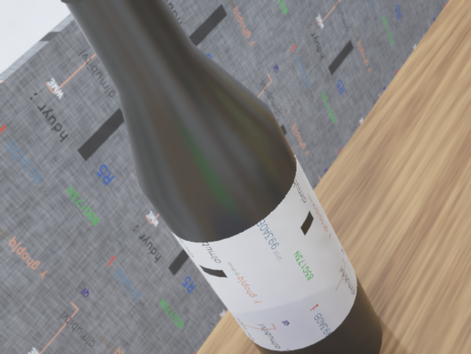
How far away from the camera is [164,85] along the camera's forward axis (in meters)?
0.22

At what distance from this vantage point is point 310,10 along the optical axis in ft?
2.65

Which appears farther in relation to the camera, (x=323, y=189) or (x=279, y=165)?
(x=323, y=189)

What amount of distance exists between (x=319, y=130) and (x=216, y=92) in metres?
0.64

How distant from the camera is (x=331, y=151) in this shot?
2.885ft

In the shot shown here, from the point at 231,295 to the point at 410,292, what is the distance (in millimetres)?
111

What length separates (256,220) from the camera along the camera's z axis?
0.797ft

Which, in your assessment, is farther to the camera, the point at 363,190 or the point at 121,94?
the point at 363,190

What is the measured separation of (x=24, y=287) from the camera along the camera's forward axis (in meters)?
0.58

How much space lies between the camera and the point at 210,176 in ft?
0.75

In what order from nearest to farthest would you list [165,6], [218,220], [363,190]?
[165,6]
[218,220]
[363,190]

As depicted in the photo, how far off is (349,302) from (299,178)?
0.07 meters

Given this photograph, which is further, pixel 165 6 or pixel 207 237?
pixel 207 237

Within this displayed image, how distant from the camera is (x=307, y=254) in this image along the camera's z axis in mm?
263

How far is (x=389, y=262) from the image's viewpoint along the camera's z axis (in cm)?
35.3

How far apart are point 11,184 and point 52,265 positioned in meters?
0.09

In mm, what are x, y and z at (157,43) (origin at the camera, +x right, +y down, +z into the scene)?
(-26, -44, 214)

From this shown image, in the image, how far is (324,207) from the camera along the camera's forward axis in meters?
0.41

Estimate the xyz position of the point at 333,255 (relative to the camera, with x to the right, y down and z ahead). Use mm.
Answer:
(42, 34, 278)

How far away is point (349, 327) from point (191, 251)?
85 mm

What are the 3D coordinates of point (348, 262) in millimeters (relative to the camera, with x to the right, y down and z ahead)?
(52, 39, 297)

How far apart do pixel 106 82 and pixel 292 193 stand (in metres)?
0.40

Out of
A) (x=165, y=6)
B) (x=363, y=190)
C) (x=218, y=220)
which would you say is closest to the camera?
(x=165, y=6)
